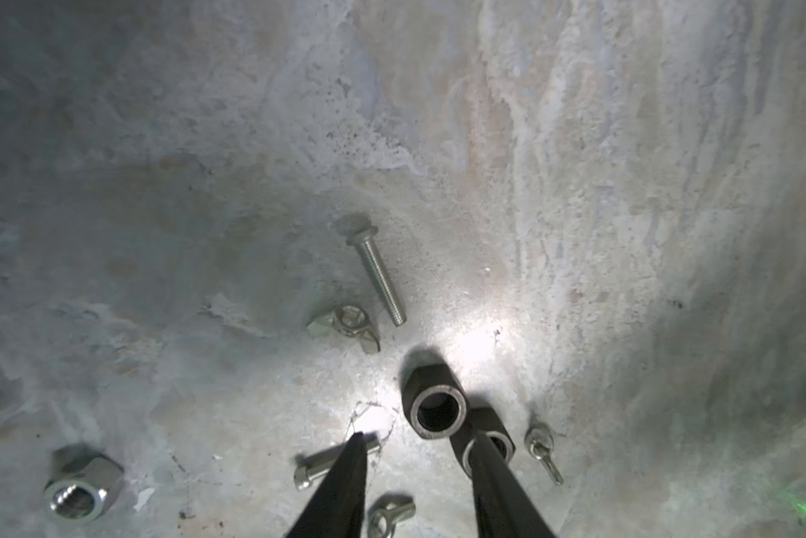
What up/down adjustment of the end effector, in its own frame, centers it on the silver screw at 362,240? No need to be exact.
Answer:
Up: 2 inches.
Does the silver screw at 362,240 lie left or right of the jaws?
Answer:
Left.
